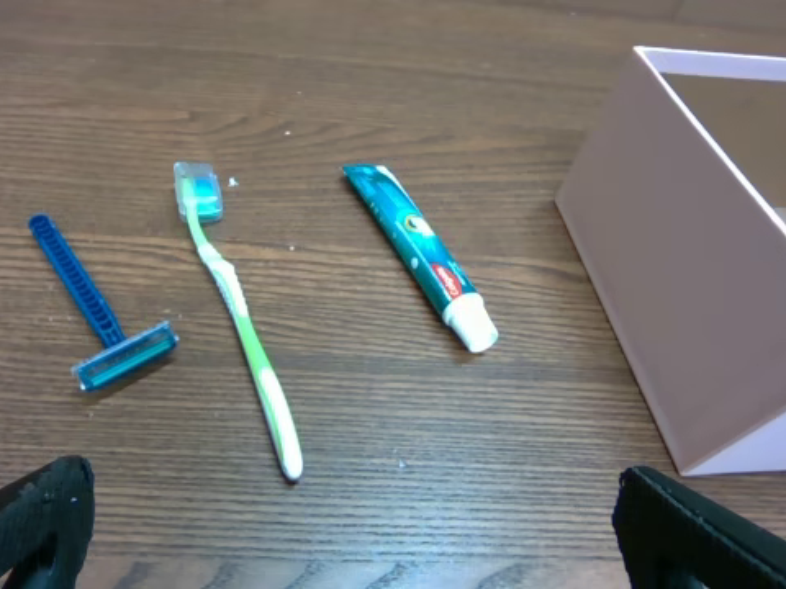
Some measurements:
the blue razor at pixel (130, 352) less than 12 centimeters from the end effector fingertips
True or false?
false

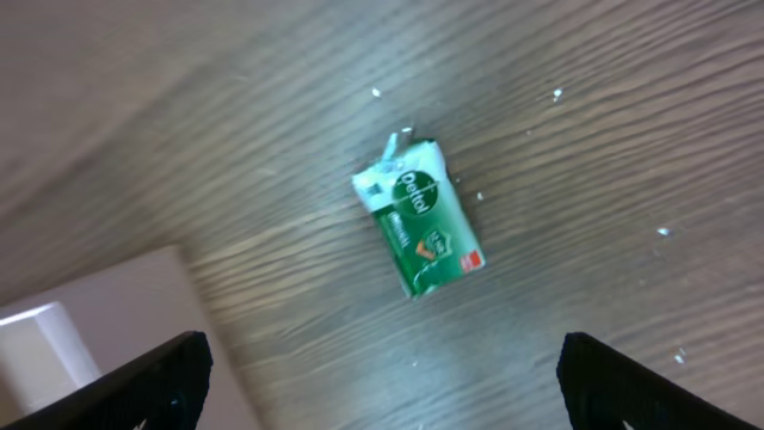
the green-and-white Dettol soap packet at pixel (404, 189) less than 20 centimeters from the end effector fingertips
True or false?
true

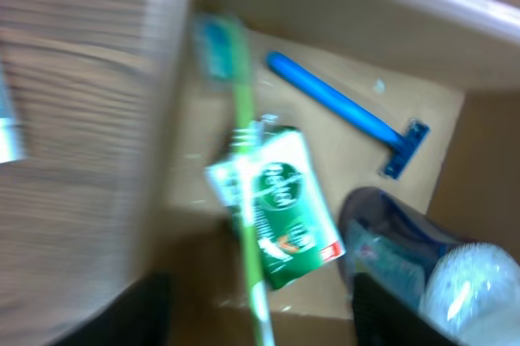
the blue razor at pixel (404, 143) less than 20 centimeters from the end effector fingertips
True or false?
true

